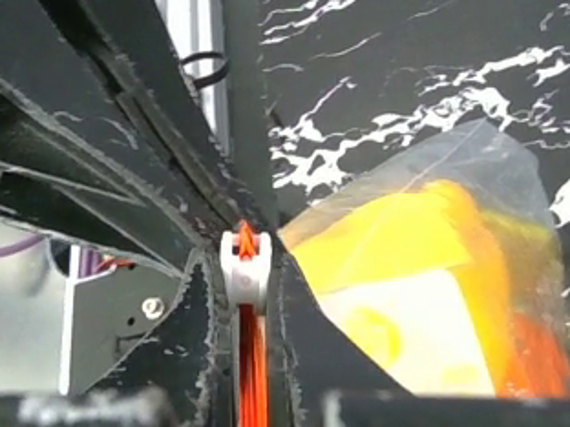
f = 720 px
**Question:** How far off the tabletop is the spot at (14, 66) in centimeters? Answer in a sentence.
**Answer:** Relative to the tabletop, the height of the spot at (14, 66) is 31.9 cm.

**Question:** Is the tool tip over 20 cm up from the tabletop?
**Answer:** yep

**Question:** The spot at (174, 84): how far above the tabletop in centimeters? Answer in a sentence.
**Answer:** The spot at (174, 84) is 29.1 cm above the tabletop.

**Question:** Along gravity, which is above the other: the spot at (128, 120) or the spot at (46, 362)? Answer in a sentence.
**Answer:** The one that's higher is the spot at (128, 120).

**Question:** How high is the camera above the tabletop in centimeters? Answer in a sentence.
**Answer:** The camera is 39.2 cm above the tabletop.

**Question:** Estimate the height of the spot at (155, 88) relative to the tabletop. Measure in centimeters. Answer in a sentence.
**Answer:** Relative to the tabletop, the height of the spot at (155, 88) is 29.4 cm.

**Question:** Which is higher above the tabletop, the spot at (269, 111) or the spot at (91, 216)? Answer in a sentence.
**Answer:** The one that's higher is the spot at (91, 216).

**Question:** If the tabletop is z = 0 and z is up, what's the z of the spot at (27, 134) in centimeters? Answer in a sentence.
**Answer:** The spot at (27, 134) is 29.0 cm above the tabletop.

